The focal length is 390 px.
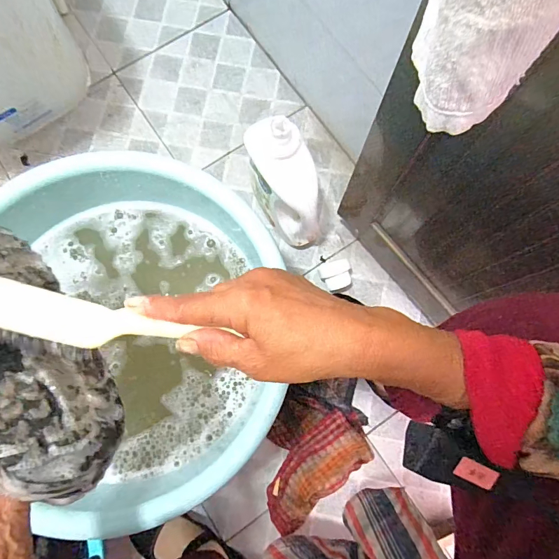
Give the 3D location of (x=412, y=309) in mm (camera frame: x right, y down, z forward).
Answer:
(254, 57, 752)

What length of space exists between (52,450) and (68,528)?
8.94 inches

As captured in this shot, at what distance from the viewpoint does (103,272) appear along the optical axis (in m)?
0.556

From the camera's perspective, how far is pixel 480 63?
7.33 inches

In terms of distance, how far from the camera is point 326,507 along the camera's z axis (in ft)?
2.237

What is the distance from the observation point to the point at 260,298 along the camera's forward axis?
0.767 ft

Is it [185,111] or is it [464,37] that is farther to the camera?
[185,111]

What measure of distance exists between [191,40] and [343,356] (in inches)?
35.90

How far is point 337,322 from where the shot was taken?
23.0cm

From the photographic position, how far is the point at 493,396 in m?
0.205

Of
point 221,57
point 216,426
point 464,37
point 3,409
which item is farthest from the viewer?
point 221,57

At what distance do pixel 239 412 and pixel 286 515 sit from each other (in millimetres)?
286

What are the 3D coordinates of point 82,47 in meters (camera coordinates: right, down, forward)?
(-0.441, -0.517, 0.877)

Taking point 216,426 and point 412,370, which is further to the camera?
point 216,426

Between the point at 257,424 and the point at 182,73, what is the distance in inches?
30.35

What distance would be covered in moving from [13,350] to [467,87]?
32.7 centimetres

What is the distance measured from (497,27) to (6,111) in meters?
0.848

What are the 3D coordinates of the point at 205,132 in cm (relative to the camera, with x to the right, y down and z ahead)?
(-15.7, -31.1, 83.3)

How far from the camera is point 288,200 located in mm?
624

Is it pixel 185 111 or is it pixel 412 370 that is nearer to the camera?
pixel 412 370

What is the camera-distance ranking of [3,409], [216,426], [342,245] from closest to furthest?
[3,409], [216,426], [342,245]

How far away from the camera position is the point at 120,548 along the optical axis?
2.182ft

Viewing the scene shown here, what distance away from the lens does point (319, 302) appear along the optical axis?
0.242 metres
